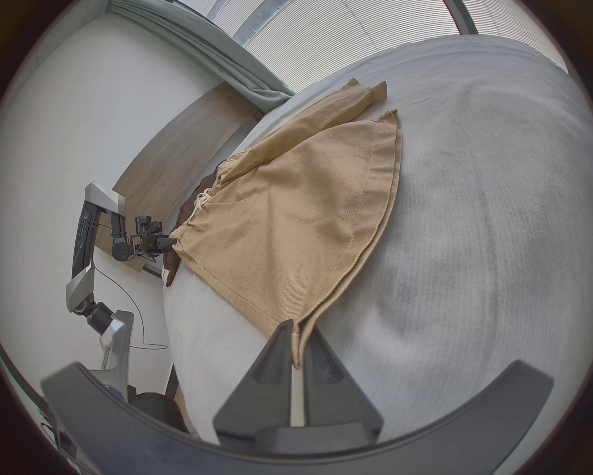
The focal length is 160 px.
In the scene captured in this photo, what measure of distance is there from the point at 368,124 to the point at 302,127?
4.22 inches

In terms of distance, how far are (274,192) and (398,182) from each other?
0.456 feet

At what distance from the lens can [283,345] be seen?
0.066m

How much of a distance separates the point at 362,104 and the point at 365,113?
1.3 centimetres

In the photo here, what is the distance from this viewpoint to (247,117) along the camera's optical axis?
1.086 metres

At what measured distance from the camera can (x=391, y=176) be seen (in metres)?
0.099

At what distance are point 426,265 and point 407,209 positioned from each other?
38 mm

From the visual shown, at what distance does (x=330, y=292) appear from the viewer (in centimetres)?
8.7

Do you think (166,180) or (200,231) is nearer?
(200,231)

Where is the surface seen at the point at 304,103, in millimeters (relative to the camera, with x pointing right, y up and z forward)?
(31, 474, 463)

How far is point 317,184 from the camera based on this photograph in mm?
142

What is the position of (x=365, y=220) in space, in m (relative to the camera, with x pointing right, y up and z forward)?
(0.044, 0.011, 0.096)

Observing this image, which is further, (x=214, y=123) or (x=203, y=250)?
(x=214, y=123)

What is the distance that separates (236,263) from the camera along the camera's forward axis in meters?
0.176

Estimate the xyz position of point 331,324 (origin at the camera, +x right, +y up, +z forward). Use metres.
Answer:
(0.020, -0.049, 0.084)

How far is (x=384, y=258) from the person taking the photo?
0.276ft

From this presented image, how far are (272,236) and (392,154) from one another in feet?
0.414

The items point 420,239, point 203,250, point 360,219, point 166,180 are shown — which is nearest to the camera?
point 420,239

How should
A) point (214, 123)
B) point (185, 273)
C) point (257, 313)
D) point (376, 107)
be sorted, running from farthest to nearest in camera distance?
point (214, 123), point (185, 273), point (376, 107), point (257, 313)

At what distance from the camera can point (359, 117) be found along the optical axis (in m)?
0.174

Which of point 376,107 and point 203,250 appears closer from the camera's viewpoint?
point 376,107

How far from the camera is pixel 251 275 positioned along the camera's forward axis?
15.1 cm

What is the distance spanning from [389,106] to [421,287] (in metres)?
0.215
